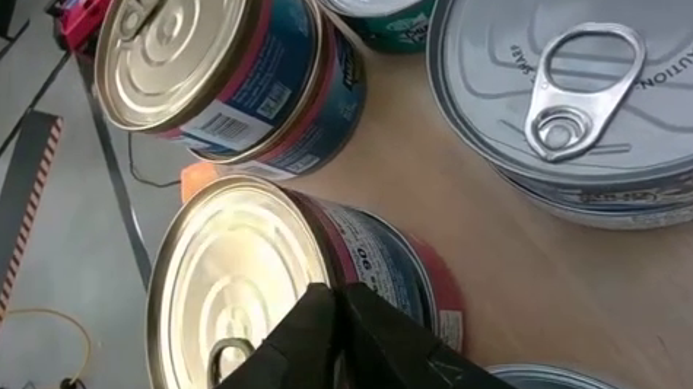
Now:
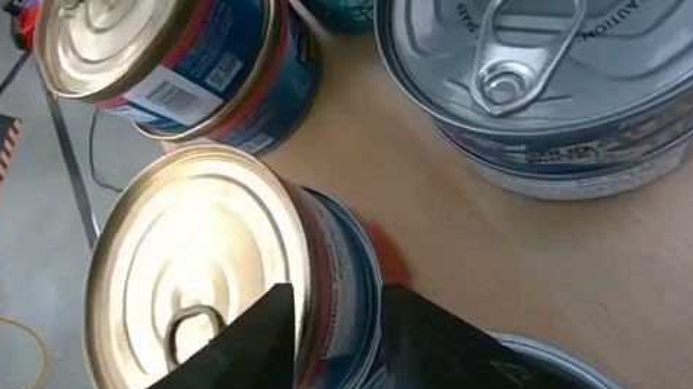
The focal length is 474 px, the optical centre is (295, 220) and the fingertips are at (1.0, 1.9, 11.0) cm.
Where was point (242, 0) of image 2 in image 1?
[292, 34]
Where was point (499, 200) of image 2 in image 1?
[551, 227]
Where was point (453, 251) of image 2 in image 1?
[503, 276]
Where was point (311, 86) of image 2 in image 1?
[357, 106]
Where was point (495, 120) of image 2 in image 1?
[549, 165]
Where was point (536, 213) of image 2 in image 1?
[589, 242]
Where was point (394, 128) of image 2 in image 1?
[441, 151]
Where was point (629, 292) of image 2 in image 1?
[687, 326]
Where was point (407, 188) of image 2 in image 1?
[455, 212]
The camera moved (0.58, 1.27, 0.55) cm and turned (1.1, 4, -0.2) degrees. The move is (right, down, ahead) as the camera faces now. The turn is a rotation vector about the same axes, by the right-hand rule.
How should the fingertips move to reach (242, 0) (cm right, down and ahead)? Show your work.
In image 1: (292, 34)
Lens distortion: small
With the camera's turn undone = (292, 34) rotated by (-1.1, -4, 0.2) degrees = (260, 44)
Shift in y = 44 - 0 = 44 px
Pixels from centre = 44 - 220 = -176 px
Depth = (focal length * move down - pixels from centre * move ahead) / shift = (474 * 1.27 - (-176) * 0.55) / 44 = (601.98 - (-96.8)) / 44 = 698.78 / 44 = 15.9 cm
Right of the camera = (x - centre x) * depth / focal length = (242 - 295) * 15.9 / 474 = -1.8 cm
Down from the camera = (y - centre y) * depth / focal length = (0 - 220) * 15.9 / 474 = -7.4 cm
From the fingertips = (right, down, depth) - fingertips = (-1.8, -7.4, 15.9) - (1.0, 1.9, 11.0) = (-2.8, -9.3, 4.9) cm
Between the fingers? no
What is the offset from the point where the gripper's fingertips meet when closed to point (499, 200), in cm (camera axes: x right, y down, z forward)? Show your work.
In image 1: (551, 227)
Lens distortion: small
With the camera's turn undone = (551, 227) rotated by (-1.1, -4, 0.2) degrees = (510, 237)
Shift in y = 237 - 200 = 37 px
Pixels from centre = 237 - 220 = 17 px
Depth = (focal length * move down - pixels from centre * move ahead) / shift = (474 * 1.27 - 17 * 0.55) / 37 = (601.98 - 9.35) / 37 = 592.63 / 37 = 16.0 cm
Right of the camera = (x - centre x) * depth / focal length = (499 - 295) * 16.0 / 474 = 6.9 cm
Down from the camera = (y - centre y) * depth / focal length = (200 - 220) * 16.0 / 474 = -0.7 cm
From the fingertips = (right, down, depth) - fingertips = (6.9, -0.7, 16.0) - (1.0, 1.9, 11.0) = (5.9, -2.6, 5.0) cm
Between the fingers? no
